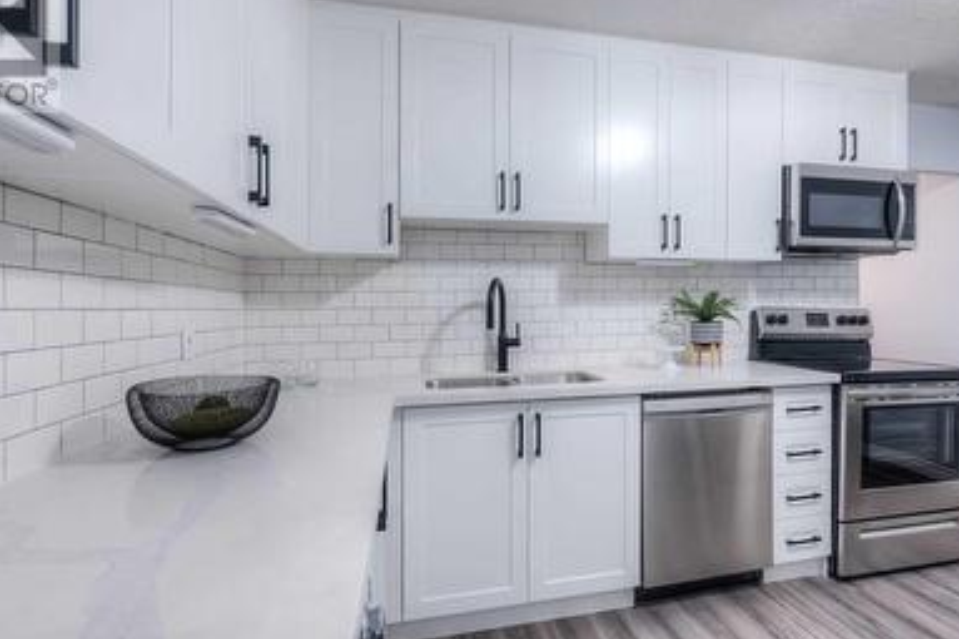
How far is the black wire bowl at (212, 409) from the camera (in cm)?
126.7
